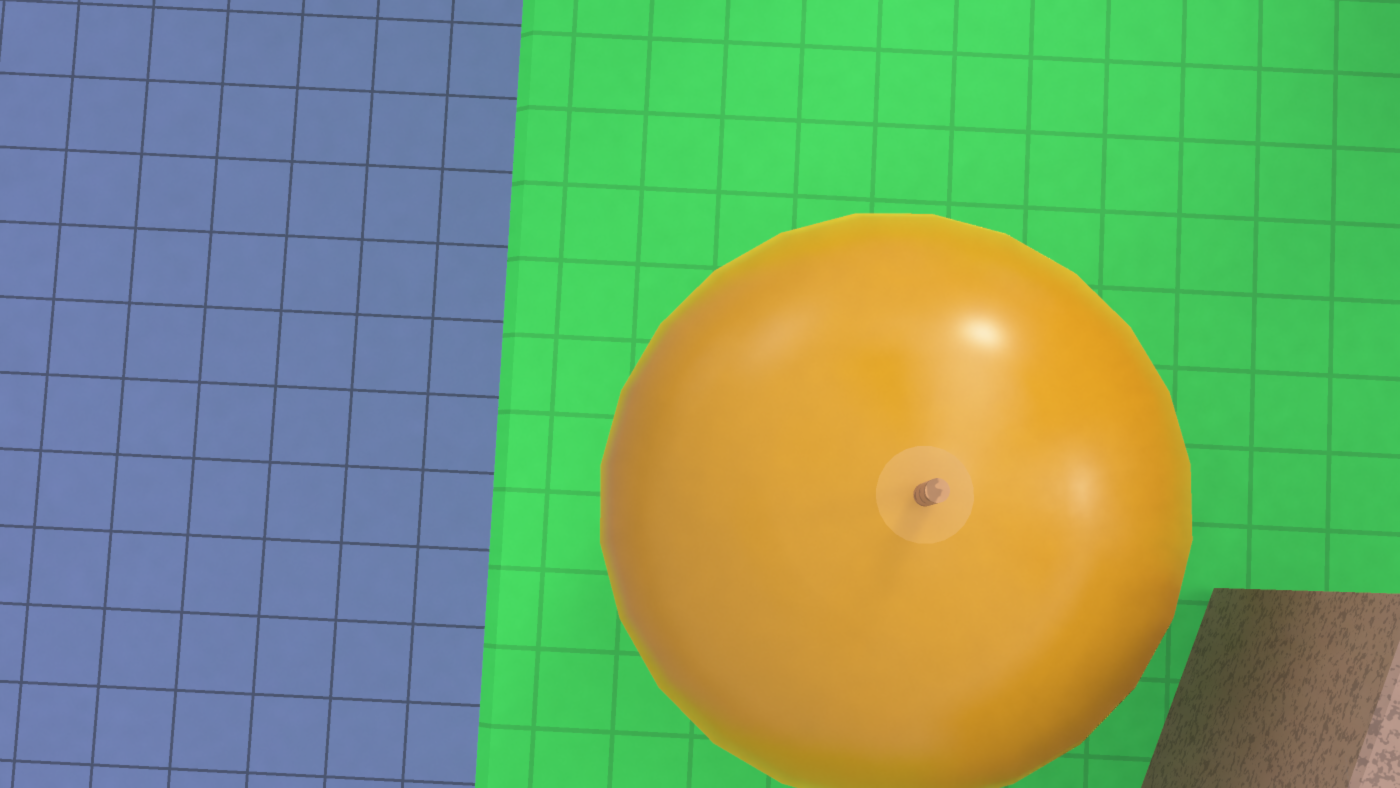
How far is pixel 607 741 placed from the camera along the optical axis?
258 mm

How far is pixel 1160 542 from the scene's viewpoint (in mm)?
206

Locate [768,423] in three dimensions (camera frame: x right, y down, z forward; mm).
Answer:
(7, 3, 199)

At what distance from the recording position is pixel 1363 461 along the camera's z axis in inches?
10.33

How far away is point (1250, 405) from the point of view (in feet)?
0.863

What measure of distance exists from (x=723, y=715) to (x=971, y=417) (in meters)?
0.045

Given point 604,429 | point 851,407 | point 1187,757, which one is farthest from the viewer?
point 604,429

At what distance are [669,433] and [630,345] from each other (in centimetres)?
5.8

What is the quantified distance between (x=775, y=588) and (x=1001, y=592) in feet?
0.079

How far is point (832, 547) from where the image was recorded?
0.196 meters

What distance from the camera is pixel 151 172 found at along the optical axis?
0.994 m

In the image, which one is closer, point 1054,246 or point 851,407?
point 851,407

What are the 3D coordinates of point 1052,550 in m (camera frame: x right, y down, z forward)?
(0.038, 0.017, 0.196)

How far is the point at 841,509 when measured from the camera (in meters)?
0.195

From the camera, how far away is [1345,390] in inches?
10.37

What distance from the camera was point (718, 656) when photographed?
0.204 metres

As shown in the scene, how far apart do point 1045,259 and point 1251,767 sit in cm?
6.4

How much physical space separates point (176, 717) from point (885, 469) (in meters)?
0.842

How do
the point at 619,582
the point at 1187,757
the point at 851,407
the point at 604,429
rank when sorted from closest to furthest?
the point at 851,407, the point at 619,582, the point at 1187,757, the point at 604,429

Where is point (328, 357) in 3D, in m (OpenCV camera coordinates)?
(-0.199, -0.020, 0.985)

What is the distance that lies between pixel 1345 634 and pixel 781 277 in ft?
0.242
